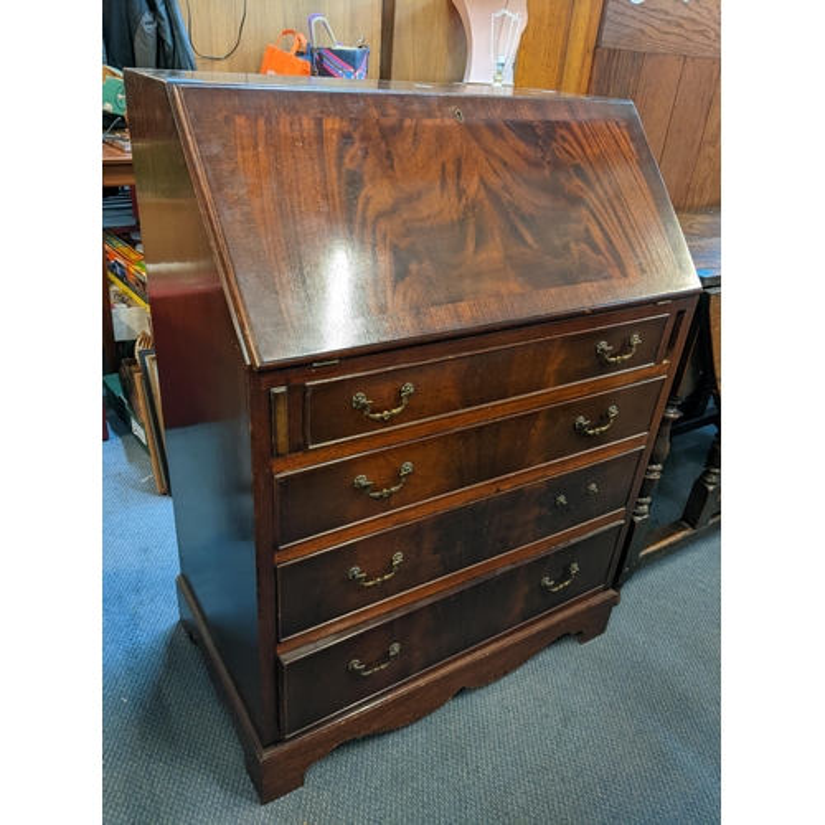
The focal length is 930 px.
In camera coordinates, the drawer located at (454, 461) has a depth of 56.0 inches.
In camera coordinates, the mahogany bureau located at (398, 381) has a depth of 50.5 inches.
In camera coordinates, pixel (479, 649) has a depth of 67.8 inches.
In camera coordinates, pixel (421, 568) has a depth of 59.2 inches.
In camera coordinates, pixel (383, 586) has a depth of 58.1 inches.
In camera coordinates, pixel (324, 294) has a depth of 47.8 inches.
